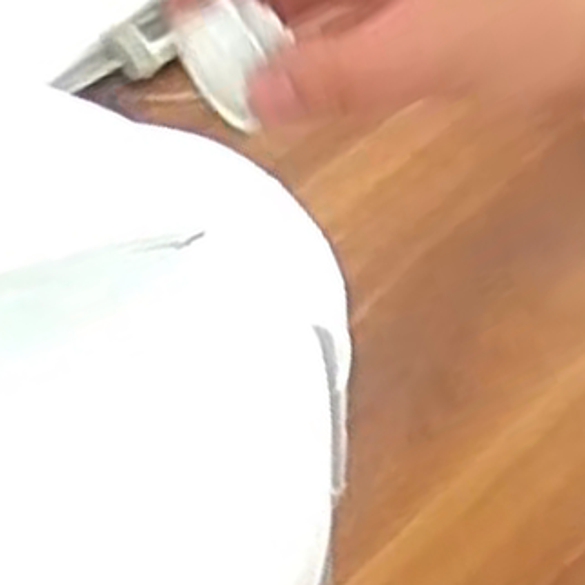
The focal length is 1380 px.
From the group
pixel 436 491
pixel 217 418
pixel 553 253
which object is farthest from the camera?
pixel 553 253

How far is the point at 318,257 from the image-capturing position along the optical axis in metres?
0.329

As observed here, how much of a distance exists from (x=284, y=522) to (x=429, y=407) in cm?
24.0

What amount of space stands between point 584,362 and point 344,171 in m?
0.136

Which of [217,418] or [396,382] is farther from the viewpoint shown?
[396,382]

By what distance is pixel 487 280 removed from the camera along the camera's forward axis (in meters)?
0.574

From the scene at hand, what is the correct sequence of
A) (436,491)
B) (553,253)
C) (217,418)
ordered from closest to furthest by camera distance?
(217,418) < (436,491) < (553,253)

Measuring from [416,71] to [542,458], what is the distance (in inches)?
7.17

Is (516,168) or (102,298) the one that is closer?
(102,298)

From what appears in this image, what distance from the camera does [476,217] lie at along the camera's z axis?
23.28 inches

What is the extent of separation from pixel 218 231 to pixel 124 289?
2.7 cm

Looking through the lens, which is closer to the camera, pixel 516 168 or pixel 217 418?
pixel 217 418

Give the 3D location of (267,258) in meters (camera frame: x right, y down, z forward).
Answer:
(-0.005, -0.007, 0.317)

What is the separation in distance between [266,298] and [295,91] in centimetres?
11.7

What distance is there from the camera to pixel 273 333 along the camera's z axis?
12.08 inches

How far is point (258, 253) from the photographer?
0.317m

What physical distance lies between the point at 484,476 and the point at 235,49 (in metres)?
0.188

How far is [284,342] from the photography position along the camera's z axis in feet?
1.010

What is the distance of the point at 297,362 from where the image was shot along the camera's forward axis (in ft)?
1.015

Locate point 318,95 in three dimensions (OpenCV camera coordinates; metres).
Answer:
(0.008, -0.056, 0.406)

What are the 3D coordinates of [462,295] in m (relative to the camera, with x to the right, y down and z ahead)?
(0.070, 0.001, 0.569)

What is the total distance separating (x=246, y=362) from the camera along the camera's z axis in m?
0.303

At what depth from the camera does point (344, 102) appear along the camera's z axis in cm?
40.8
